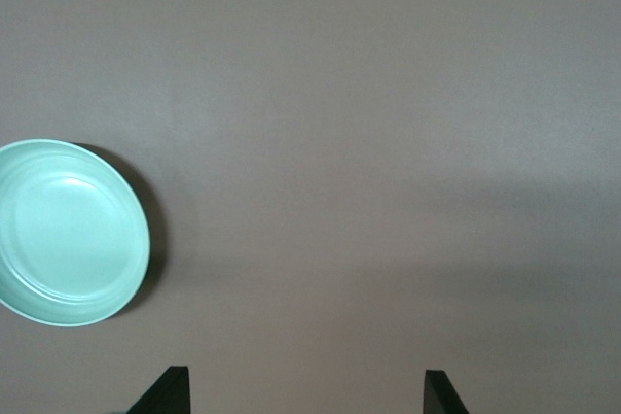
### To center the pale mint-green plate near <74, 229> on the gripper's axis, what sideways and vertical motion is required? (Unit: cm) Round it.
27cm left, 5cm up

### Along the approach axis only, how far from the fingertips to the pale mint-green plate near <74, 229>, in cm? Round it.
~27cm

